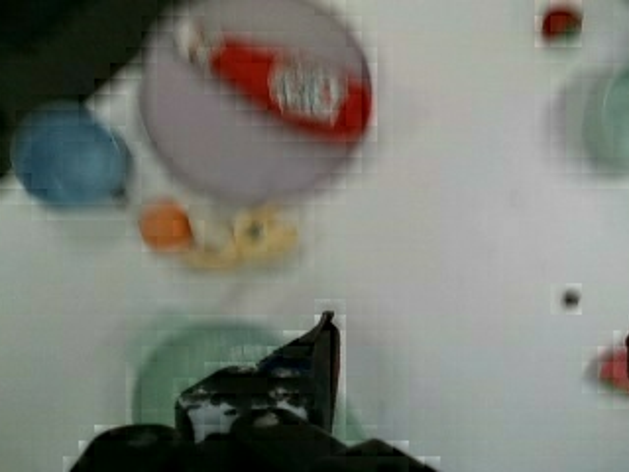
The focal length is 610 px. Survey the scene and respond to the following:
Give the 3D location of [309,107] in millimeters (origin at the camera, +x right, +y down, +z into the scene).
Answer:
(-5, -130, 614)

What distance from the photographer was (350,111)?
2.007 feet

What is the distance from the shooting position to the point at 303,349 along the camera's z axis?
135 millimetres

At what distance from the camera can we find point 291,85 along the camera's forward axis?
615mm

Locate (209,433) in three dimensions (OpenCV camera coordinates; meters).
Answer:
(-0.018, 0.034, 0.107)

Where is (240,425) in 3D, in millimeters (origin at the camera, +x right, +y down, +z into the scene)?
(-12, 31, 102)

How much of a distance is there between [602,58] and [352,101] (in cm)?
27.4

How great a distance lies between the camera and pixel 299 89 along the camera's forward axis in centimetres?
61.5

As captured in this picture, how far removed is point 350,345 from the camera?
66.0 centimetres

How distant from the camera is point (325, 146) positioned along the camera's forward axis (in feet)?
2.09

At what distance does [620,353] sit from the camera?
0.64 metres

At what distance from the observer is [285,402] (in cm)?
11.1

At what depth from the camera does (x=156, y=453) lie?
92mm
